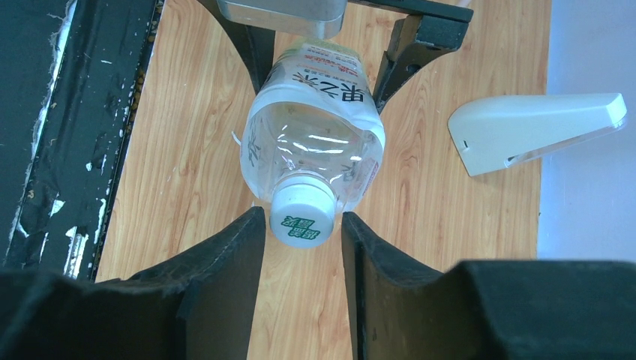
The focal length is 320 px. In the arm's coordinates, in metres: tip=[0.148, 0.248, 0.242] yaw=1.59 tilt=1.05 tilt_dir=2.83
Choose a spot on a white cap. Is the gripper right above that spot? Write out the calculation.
White cap: pixel (303, 202)
Where the gripper would land: (301, 217)
Error right in the picture ≈ -0.003 m
Error up in the picture ≈ 0.007 m
Picture right, in the arm's axes = (cos(yaw), sin(yaw)) = (cos(1.59), sin(1.59)) = (-0.019, 1.000)
Picture up, in the arm's axes = (-sin(yaw), cos(yaw)) = (-1.000, -0.019)
Move = error right × picture right + error up × picture up = -0.003 × (-0.019, 1.000) + 0.007 × (-1.000, -0.019) = (-0.007, -0.003) m
Target = tip + move = (0.148, 0.248) + (-0.007, -0.003) = (0.141, 0.245) m
Length of the move = √((-0.007)² + (-0.003)²) = 0.008 m
Lined up (within 0.02 m)? 0.008 < 0.02, so yes
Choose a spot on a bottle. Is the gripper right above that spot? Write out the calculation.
Bottle: pixel (312, 144)
Where the gripper would land: (301, 217)
Error right in the picture ≈ 0.014 m
Error up in the picture ≈ 0.038 m
Picture right, in the arm's axes = (cos(yaw), sin(yaw)) = (cos(1.59), sin(1.59)) = (-0.019, 1.000)
Picture up, in the arm's axes = (-sin(yaw), cos(yaw)) = (-1.000, -0.019)
Move = error right × picture right + error up × picture up = 0.014 × (-0.019, 1.000) + 0.038 × (-1.000, -0.019) = (-0.038, 0.013) m
Target = tip + move = (0.148, 0.248) + (-0.038, 0.013) = (0.110, 0.261) m
Length of the move = √((-0.038)² + 0.013²) = 0.040 m
Lined up (within 0.02 m)? 0.040 ≥ 0.02, so no
